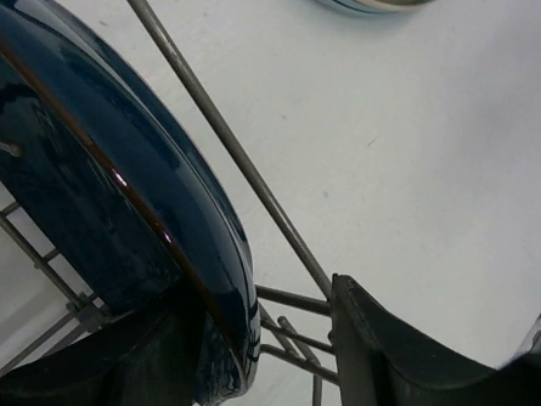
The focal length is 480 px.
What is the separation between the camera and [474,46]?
1.467ft

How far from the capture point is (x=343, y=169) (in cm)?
36.1

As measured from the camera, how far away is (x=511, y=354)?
460mm

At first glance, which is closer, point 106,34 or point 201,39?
point 106,34

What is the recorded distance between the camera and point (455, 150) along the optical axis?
0.428 metres

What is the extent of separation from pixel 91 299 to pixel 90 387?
0.198 meters

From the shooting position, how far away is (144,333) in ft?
0.316

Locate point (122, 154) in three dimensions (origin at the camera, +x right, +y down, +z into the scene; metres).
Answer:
(-0.027, -0.009, 0.089)

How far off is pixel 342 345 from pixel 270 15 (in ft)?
0.890

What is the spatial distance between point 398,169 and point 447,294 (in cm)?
12.4

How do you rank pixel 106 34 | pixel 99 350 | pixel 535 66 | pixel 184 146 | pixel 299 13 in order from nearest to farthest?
pixel 99 350, pixel 184 146, pixel 106 34, pixel 299 13, pixel 535 66

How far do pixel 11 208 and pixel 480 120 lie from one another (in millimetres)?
397

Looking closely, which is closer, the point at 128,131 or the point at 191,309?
the point at 128,131

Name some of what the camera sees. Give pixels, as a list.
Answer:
- dark blue plate (74,141)

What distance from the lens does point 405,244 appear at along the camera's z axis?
391 mm

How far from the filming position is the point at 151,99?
0.386 ft

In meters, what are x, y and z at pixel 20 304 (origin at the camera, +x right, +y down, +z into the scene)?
(-0.130, 0.053, 0.246)

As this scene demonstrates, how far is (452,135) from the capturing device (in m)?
0.427
